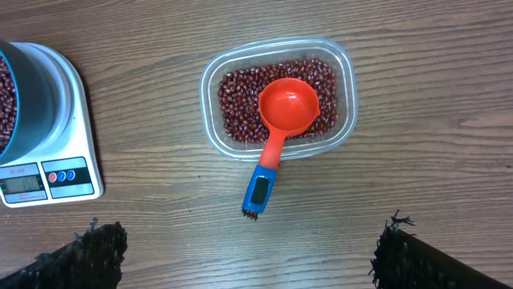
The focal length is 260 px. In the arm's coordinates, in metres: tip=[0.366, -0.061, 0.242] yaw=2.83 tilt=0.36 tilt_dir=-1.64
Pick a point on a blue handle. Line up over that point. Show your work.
Blue handle: at (259, 191)
Where the gripper would land: (270, 165)
Error right in the image ~ -0.010 m
Error up in the image ~ -0.025 m
Image right, in the arm's axes = (cos(yaw), sin(yaw)) = (cos(2.83), sin(2.83)) = (-0.952, 0.307)
Image up, in the arm's axes = (-sin(yaw), cos(yaw)) = (-0.307, -0.952)
Move = error right * image right + error up * image up = -0.010 * (-0.952, 0.307) + (-0.025) * (-0.307, -0.952) = (0.017, 0.021) m
Goal = tip + move = (0.366, -0.061) + (0.017, 0.021) = (0.383, -0.040) m
Distance to move = sqrt(0.017**2 + 0.021**2) = 0.027 m
Lined up before moving (within 0.02 m)? 0.027 >= 0.02, so no
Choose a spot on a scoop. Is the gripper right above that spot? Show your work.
Scoop: at (289, 100)
Where the gripper would land: (270, 165)
Error right in the image ~ 0.020 m
Error up in the image ~ 0.066 m
Image right, in the arm's axes = (cos(yaw), sin(yaw)) = (cos(2.83), sin(2.83)) = (-0.952, 0.307)
Image up, in the arm's axes = (-sin(yaw), cos(yaw)) = (-0.307, -0.952)
Move = error right * image right + error up * image up = 0.020 * (-0.952, 0.307) + 0.066 * (-0.307, -0.952) = (-0.039, -0.057) m
Goal = tip + move = (0.366, -0.061) + (-0.039, -0.057) = (0.327, -0.118) m
Distance to move = sqrt((-0.039)**2 + (-0.057)**2) = 0.069 m
Lined up (within 0.02 m)? 0.069 >= 0.02, so no
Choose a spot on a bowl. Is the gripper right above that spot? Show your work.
Bowl: at (266, 52)
Where the gripper would land: (270, 165)
Error right in the image ~ -0.005 m
Error up in the image ~ 0.115 m
Image right, in the arm's axes = (cos(yaw), sin(yaw)) = (cos(2.83), sin(2.83)) = (-0.952, 0.307)
Image up, in the arm's axes = (-sin(yaw), cos(yaw)) = (-0.307, -0.952)
Move = error right * image right + error up * image up = -0.005 * (-0.952, 0.307) + 0.115 * (-0.307, -0.952) = (-0.031, -0.111) m
Goal = tip + move = (0.366, -0.061) + (-0.031, -0.111) = (0.335, -0.172) m
Distance to move = sqrt((-0.031)**2 + (-0.111)**2) = 0.115 m
Lined up (within 0.02 m)? 0.115 >= 0.02, so no
